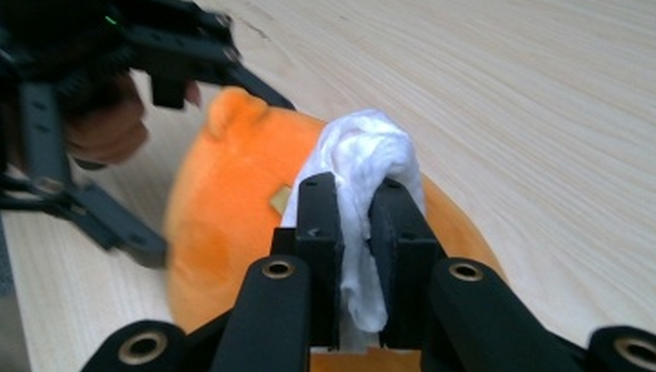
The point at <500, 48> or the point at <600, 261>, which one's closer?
The point at <600, 261>
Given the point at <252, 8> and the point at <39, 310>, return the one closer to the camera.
The point at <39, 310>
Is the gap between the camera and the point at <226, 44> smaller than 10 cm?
No
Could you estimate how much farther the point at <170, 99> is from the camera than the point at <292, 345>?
Approximately 14.1 cm
